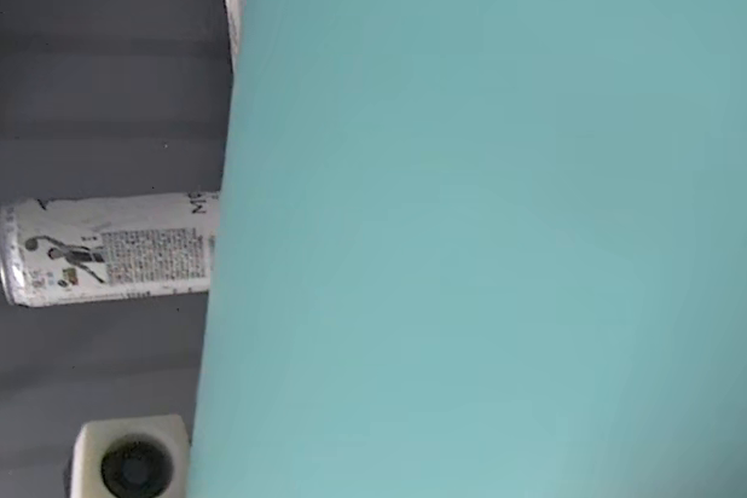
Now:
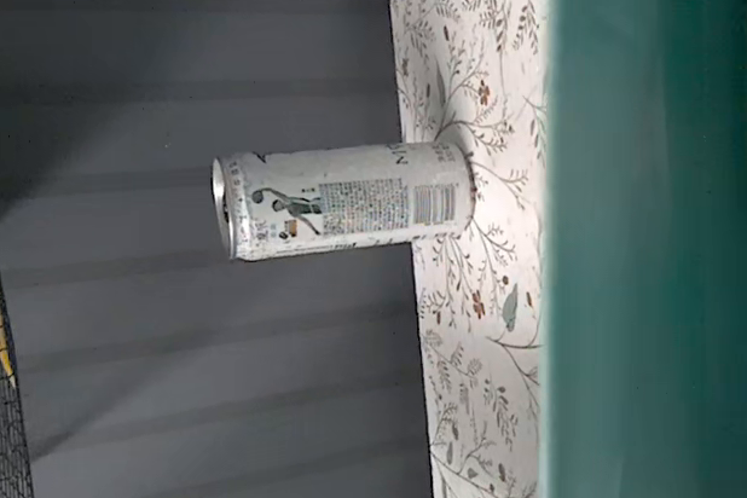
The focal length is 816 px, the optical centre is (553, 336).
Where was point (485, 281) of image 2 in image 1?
hidden
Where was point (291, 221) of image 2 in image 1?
[71, 269]
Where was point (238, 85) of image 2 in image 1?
[75, 124]
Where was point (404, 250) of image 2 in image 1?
hidden
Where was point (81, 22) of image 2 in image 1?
out of view
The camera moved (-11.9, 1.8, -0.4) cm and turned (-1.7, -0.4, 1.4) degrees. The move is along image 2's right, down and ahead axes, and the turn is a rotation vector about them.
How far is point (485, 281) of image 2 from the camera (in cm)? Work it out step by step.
Match in image 1: hidden, so can't triangulate
Depth by eye ≈ 51.6 cm
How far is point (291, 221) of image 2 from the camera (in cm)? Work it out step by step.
Match in image 1: (71, 269)
Lens distortion: small, but non-square pixels can throw off triangulation
Depth by eye ≈ 45.6 cm
